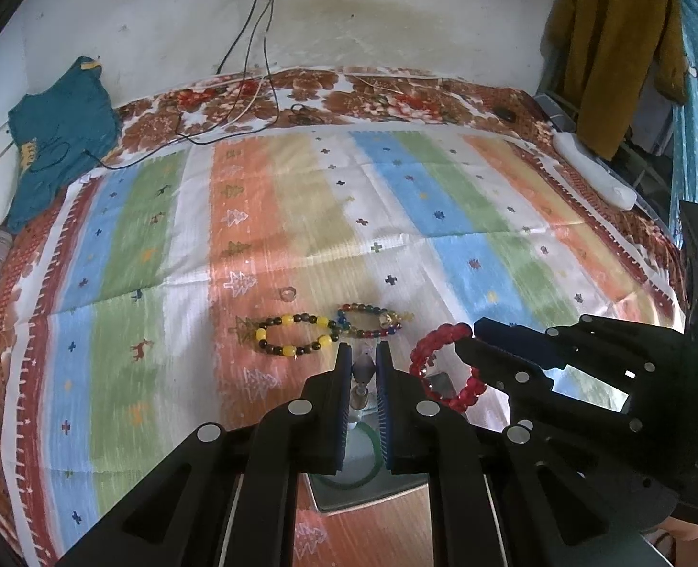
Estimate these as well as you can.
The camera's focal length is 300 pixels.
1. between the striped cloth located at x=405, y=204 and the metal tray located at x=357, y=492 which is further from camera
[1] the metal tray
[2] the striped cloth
2
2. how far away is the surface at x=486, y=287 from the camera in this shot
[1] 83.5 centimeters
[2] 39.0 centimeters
2
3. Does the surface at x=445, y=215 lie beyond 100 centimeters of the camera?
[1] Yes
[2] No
2
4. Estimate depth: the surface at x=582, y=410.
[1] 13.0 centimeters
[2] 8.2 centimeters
2
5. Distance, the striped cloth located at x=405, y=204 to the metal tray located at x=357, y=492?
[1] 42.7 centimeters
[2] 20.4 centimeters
1
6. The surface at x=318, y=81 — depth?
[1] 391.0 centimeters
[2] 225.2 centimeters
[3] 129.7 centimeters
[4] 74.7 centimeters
4
